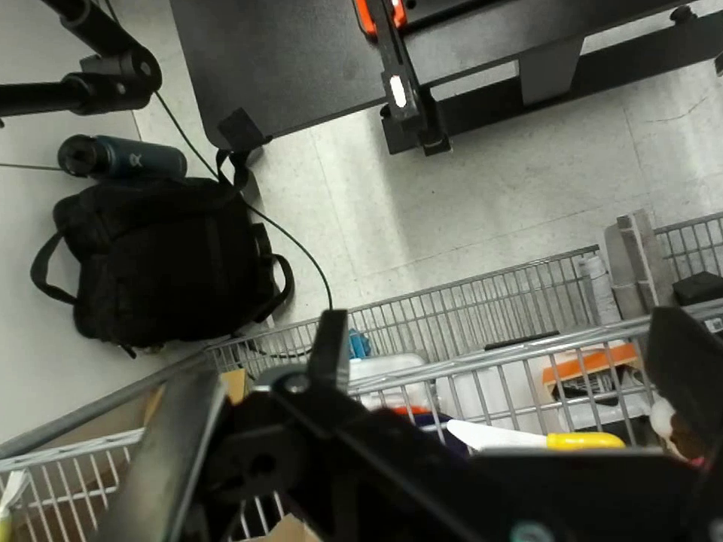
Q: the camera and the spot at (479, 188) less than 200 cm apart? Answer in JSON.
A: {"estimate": true}
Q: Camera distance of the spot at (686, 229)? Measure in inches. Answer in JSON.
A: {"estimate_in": 36.9}
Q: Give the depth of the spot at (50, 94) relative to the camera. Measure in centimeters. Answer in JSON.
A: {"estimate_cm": 32.1}
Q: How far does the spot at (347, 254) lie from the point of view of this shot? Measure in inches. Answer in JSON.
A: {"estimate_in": 47.3}
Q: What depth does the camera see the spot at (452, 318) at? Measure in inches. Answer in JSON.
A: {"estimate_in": 43.3}
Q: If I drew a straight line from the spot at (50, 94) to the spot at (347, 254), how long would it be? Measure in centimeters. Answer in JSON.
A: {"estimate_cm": 89.5}
